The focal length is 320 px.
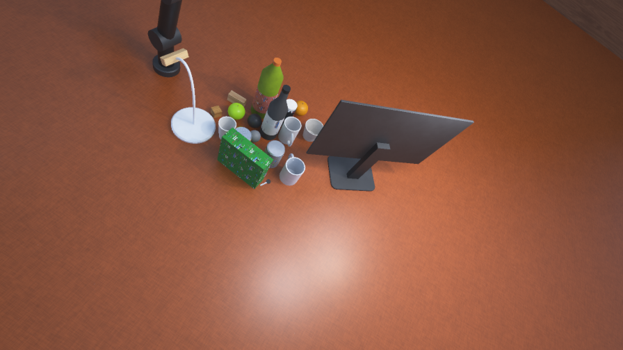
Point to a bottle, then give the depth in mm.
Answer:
(275, 114), 1248 mm

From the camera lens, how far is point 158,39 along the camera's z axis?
1.20 m

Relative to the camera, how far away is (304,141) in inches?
57.73

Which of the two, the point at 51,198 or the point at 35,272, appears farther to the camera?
the point at 51,198

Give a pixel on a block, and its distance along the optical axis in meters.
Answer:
(236, 98), 1.390 meters

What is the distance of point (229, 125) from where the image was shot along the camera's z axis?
1.31 m

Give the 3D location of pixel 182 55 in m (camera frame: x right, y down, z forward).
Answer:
(-0.438, -0.405, 1.095)

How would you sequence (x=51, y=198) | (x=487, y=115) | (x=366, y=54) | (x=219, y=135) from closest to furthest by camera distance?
(x=51, y=198) → (x=219, y=135) → (x=366, y=54) → (x=487, y=115)

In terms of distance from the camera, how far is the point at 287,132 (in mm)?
1355

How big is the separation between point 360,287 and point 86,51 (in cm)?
143.6

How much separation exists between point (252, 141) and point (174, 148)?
302 mm

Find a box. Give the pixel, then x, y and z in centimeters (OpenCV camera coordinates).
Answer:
(243, 157), at (-24.2, -6.1, 115.3)

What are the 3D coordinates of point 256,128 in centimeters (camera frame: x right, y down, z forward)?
(-23.9, -20.5, 141.0)

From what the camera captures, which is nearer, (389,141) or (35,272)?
(35,272)

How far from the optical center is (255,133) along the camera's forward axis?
4.379 feet

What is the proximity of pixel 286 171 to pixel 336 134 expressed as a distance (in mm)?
252

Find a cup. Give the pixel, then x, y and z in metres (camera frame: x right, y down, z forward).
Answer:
(313, 128), at (0.008, -0.216, 1.484)

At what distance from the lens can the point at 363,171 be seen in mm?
1400

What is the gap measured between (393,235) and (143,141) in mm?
1079

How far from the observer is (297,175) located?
4.130 ft

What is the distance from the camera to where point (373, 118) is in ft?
3.56
